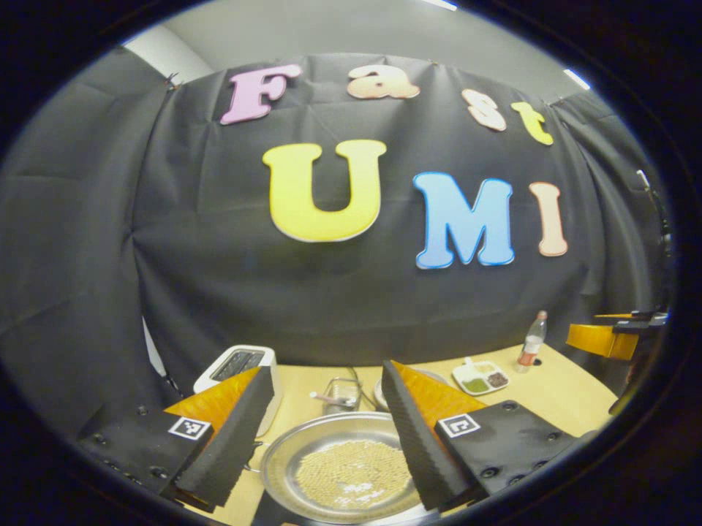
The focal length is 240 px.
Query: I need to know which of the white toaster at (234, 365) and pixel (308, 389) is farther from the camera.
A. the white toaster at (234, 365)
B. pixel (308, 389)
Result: B
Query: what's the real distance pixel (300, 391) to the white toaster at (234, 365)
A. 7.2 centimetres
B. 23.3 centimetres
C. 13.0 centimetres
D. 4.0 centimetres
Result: B
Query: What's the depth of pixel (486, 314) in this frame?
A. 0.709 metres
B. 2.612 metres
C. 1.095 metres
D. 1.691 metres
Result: A
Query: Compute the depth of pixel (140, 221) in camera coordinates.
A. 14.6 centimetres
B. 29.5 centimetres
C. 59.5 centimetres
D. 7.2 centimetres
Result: C
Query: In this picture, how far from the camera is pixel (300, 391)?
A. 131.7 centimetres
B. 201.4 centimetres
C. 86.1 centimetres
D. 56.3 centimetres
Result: D
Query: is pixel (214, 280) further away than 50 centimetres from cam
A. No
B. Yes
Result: B
